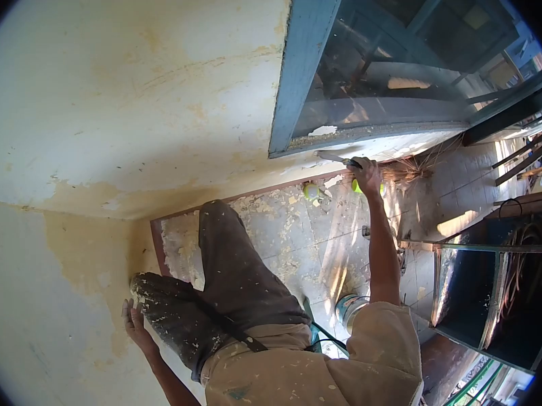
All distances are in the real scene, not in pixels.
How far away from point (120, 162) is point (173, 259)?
0.70 meters

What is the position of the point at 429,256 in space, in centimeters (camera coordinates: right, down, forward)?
(99.4, 32.7, 98.9)

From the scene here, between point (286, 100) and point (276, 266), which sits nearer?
point (286, 100)

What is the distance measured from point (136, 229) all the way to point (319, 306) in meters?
0.90

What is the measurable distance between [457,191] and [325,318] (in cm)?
129.2

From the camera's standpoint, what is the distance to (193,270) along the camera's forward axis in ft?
2.95

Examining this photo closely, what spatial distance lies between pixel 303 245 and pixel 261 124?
0.75m

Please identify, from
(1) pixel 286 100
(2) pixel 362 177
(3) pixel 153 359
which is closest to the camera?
(1) pixel 286 100

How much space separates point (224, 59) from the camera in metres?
0.16

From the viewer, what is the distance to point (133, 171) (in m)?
0.32

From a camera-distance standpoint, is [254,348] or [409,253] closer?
[254,348]

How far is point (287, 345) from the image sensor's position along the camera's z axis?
0.37 meters

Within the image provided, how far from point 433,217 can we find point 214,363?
136.0 centimetres

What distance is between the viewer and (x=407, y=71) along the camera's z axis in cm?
107.2

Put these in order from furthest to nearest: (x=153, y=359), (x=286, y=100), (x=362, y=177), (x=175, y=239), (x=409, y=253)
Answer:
1. (x=409, y=253)
2. (x=175, y=239)
3. (x=362, y=177)
4. (x=153, y=359)
5. (x=286, y=100)

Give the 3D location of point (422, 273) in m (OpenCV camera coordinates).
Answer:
(0.938, 0.429, 0.977)

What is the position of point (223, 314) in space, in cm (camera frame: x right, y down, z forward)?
(-10.8, 26.1, 42.5)

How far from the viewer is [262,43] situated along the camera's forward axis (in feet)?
0.49

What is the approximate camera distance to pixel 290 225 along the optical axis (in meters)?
0.97

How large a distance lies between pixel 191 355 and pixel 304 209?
77.9 cm

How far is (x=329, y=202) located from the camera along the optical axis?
999 millimetres

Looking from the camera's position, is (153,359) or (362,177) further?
(362,177)

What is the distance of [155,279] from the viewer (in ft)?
1.76
